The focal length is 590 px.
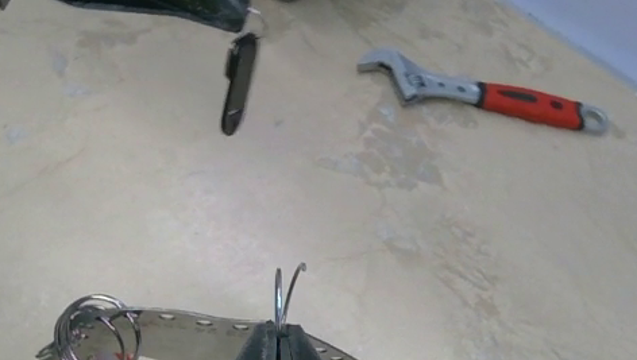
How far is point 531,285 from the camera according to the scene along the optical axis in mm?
490

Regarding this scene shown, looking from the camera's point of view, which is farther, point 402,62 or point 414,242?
point 402,62

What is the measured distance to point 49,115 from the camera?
1.680 ft

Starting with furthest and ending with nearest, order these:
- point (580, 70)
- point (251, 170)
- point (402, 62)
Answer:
point (580, 70) → point (402, 62) → point (251, 170)

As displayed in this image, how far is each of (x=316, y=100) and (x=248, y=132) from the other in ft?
0.255

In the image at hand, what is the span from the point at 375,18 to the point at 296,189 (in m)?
0.248

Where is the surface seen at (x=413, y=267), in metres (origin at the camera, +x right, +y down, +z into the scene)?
(0.077, 0.072, 0.483)

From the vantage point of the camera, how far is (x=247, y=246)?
470 mm

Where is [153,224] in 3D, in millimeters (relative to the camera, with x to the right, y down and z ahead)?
(-134, 36, 467)

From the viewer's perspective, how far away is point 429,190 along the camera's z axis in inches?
20.85

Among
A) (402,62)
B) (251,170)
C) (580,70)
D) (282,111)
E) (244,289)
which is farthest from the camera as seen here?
(580,70)

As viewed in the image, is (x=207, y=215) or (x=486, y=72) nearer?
(x=207, y=215)

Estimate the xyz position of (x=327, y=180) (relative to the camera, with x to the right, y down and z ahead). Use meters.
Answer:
(0.007, 0.000, 0.520)

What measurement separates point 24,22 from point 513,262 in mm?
514

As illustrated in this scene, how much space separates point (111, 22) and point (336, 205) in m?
0.302

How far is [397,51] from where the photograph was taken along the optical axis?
60.1 cm

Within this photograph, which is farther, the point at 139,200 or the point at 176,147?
the point at 176,147

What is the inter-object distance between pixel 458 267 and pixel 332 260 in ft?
0.346

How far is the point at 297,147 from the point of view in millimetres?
535

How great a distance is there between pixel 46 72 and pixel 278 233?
0.272m

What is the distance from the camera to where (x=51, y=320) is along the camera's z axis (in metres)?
0.411

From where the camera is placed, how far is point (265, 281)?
456 millimetres

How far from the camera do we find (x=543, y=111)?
23.20 inches
